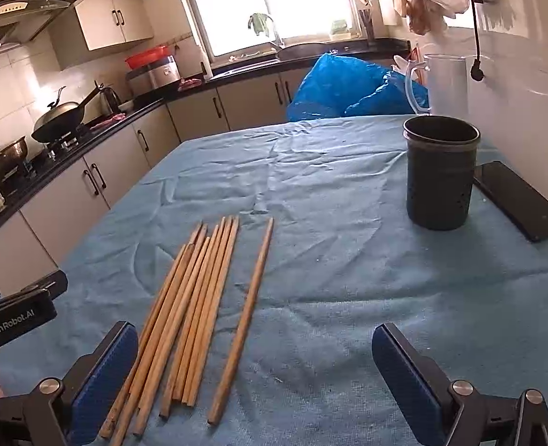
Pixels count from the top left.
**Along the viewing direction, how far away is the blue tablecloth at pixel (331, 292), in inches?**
About 9.6 in

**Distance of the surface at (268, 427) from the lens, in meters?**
About 0.155 m

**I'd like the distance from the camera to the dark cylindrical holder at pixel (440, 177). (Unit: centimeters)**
About 24.1 cm

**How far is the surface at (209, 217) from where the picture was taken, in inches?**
About 15.2 in

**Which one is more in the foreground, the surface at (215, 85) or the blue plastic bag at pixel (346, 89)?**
The blue plastic bag at pixel (346, 89)

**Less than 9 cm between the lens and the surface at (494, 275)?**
No

